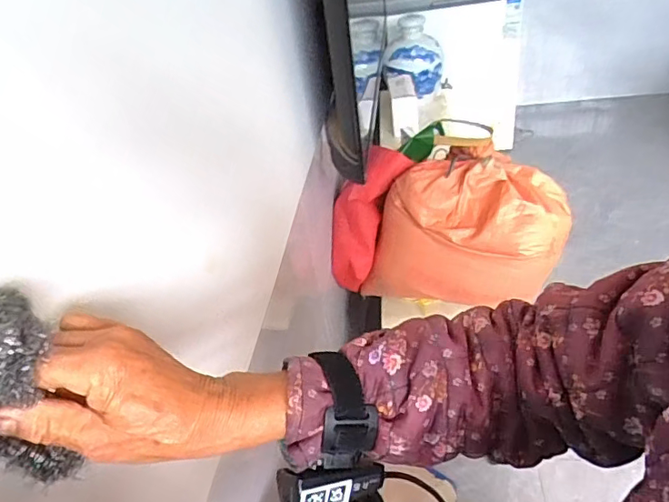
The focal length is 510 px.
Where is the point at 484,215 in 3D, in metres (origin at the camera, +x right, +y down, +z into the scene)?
(0.331, -0.077, 1.130)

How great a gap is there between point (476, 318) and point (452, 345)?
0.035 meters

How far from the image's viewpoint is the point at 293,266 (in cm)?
123.1

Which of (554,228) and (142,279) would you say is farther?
(142,279)

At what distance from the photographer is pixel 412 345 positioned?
342mm

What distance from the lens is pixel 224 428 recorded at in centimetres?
29.9

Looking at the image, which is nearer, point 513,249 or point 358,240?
point 513,249

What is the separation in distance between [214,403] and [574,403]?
20.9 cm

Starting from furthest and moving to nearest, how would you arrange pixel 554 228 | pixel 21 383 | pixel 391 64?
pixel 391 64 > pixel 554 228 > pixel 21 383

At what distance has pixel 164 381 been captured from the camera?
29.0 cm

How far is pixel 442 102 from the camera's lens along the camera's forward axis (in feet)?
7.274

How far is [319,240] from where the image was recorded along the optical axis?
1238 mm

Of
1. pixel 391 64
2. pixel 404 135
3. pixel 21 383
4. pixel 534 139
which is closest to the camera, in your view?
pixel 21 383

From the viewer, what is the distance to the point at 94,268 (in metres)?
1.132

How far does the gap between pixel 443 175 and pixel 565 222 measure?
0.918 ft

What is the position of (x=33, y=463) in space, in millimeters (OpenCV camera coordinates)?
(-167, 118, 283)

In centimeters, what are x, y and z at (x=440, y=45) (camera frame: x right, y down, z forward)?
(43.3, -83.9, 209.1)

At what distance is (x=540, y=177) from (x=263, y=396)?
998 millimetres

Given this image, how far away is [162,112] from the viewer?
105.9 centimetres

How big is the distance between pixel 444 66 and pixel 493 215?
1258 millimetres

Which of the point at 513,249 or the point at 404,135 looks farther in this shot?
the point at 404,135

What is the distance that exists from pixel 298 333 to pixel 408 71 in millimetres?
1285

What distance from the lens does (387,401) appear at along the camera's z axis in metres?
0.320
